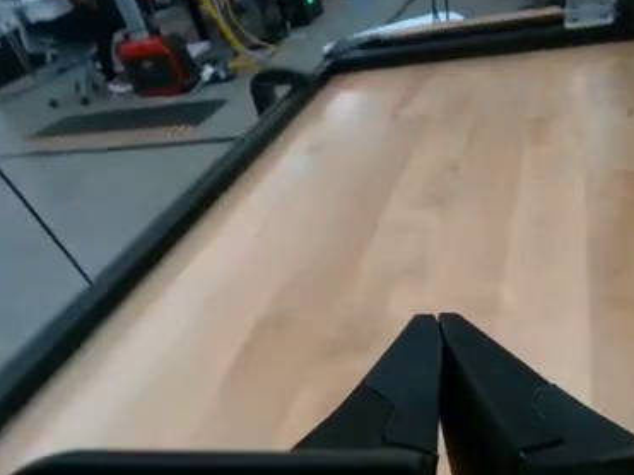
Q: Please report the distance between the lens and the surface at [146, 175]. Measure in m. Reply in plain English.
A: The camera sees the surface at [146, 175] at a depth of 2.88m.
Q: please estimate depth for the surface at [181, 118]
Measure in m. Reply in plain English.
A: The camera is separated from the surface at [181, 118] by 3.50m.
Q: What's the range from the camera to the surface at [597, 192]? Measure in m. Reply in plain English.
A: Along the camera's viewing axis, the surface at [597, 192] is 0.35m out.
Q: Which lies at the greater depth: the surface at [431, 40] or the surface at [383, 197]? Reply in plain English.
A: Between the surface at [431, 40] and the surface at [383, 197], the greater distance from the camera belongs to the surface at [431, 40].
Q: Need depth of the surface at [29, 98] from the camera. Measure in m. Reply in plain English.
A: Relative to the camera, the surface at [29, 98] sits at a depth of 5.02m.
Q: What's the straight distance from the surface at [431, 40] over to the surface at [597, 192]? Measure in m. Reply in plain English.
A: The surface at [431, 40] and the surface at [597, 192] sit about 0.40m from each other.
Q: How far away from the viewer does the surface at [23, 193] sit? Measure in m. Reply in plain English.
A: The range from the camera to the surface at [23, 193] is 3.13m.
